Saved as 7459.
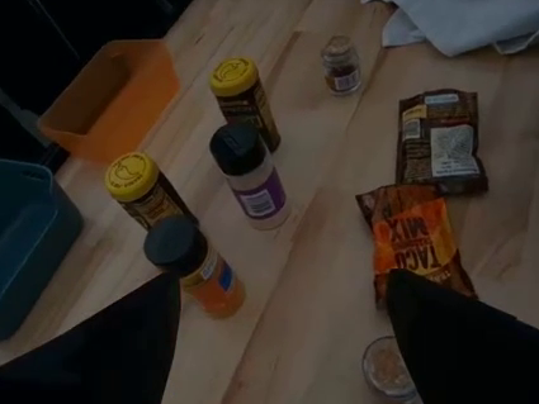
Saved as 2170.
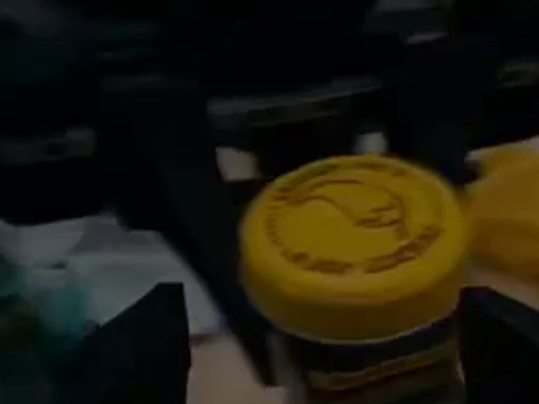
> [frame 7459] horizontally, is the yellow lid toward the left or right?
Left
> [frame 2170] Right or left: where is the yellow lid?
Right
